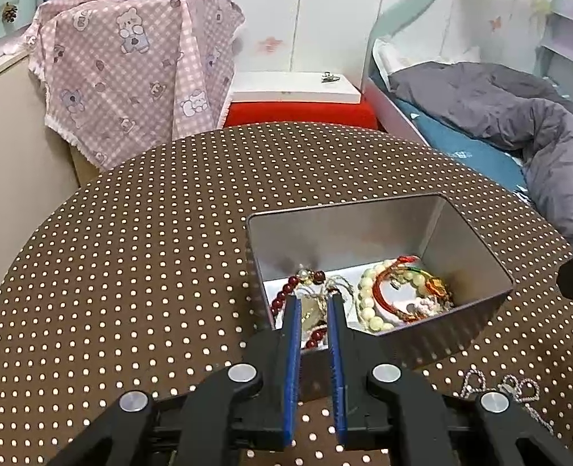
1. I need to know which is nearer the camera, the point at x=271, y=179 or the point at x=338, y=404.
the point at x=338, y=404
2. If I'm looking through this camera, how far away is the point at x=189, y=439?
59mm
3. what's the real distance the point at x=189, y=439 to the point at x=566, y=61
2314mm
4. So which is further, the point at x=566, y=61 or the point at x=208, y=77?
the point at x=566, y=61
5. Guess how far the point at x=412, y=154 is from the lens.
397mm
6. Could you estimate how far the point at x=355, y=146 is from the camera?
400mm
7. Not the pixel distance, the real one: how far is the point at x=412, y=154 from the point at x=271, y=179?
179mm
